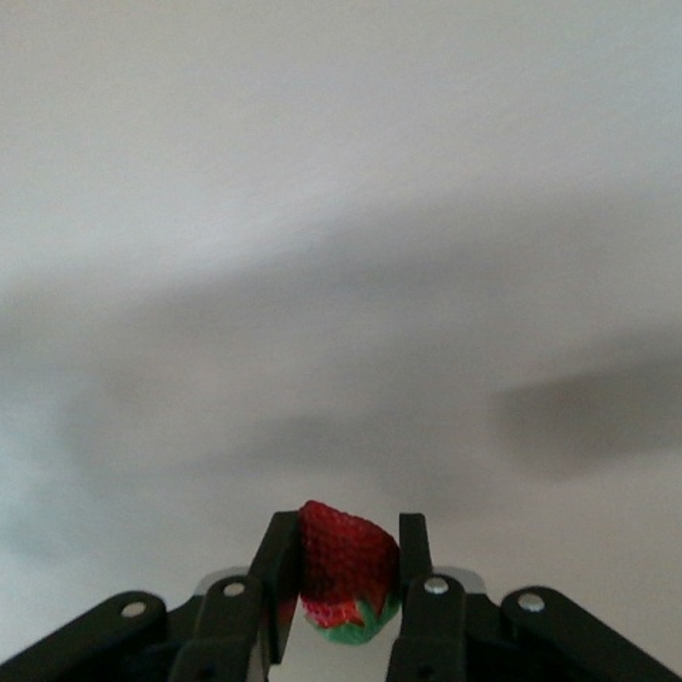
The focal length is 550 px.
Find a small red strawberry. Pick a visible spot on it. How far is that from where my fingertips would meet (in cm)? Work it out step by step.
Where the fingertips would meet: pixel (349, 543), depth ≈ 16.4 cm
Small red strawberry: pixel (348, 590), depth ≈ 13.8 cm
Ahead = object depth − fingertip depth = 13.8 − 16.4 = -2.6 cm
Right of the fingertips ≈ 0.2 cm
Down from the fingertips ≈ 0.2 cm
Distance = √(ahead² + right² + down²) = √((-2.6)² + 0.2² + 0.2²) = 2.6 cm
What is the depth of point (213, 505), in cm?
28.9
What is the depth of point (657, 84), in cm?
16.0
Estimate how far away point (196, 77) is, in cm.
21.2
